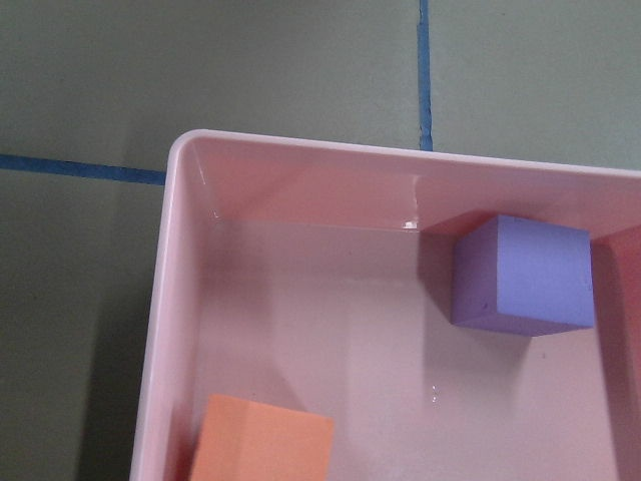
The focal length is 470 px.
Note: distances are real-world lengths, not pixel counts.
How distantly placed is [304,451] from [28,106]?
291 mm

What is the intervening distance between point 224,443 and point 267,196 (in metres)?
0.14

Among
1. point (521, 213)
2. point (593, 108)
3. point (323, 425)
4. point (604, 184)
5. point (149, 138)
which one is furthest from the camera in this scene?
point (593, 108)

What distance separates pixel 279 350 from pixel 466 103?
24.4 cm

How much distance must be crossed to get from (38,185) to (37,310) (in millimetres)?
83

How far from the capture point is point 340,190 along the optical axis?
0.28m

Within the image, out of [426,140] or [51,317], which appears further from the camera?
[426,140]

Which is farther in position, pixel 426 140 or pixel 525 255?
pixel 426 140

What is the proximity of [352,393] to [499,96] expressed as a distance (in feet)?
0.87

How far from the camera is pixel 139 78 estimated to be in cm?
33.9

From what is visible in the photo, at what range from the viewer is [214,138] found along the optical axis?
0.745ft

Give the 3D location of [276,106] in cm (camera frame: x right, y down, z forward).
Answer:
(-3.3, -10.2, 34.9)

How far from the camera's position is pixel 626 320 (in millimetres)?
343

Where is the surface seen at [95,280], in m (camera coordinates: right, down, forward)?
(-0.143, 0.023, 0.296)

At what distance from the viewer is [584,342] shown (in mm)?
334

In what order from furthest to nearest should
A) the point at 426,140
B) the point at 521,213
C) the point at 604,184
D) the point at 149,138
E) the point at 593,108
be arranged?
the point at 593,108
the point at 426,140
the point at 149,138
the point at 521,213
the point at 604,184

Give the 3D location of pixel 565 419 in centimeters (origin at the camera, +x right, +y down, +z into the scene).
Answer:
(16.6, 12.0, 31.6)

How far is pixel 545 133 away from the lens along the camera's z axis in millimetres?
380

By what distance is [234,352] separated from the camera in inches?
11.64

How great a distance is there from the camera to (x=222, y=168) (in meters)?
0.25

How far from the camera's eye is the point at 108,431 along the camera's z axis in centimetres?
27.3

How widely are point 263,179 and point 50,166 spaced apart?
0.16m

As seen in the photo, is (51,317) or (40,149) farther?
(40,149)
